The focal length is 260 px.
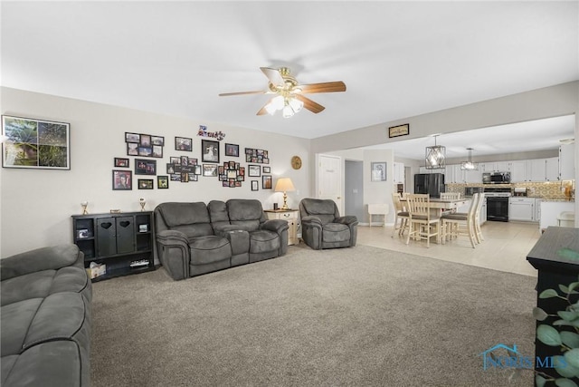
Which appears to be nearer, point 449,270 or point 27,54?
point 27,54

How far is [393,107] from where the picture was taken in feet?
12.8

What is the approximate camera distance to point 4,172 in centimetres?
306

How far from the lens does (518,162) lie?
27.3 ft

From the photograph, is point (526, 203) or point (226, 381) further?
point (526, 203)

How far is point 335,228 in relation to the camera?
4.94m

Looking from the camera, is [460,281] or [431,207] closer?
[460,281]

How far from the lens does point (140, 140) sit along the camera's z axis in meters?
4.02

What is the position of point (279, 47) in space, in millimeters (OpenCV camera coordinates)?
(-90, -1263, 2254)

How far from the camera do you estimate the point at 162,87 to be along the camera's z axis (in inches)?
125

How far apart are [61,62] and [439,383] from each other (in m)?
4.10

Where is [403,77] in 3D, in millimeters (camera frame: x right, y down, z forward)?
(1272, -1287, 2889)

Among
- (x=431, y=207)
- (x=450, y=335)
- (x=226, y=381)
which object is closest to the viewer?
(x=226, y=381)

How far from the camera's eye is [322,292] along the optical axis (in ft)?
9.61

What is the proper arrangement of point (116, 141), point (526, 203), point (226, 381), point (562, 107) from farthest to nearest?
point (526, 203), point (116, 141), point (562, 107), point (226, 381)

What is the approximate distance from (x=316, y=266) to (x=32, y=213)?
3.74 metres

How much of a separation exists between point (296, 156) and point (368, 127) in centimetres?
176

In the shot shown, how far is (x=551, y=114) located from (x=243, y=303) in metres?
4.21

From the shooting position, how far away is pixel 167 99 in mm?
3576

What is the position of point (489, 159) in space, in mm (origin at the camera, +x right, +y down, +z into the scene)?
(7067, -1181, 9164)

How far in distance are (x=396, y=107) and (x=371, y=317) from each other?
2997mm

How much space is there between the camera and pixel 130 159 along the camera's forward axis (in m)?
3.94

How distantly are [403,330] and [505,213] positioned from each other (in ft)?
28.3
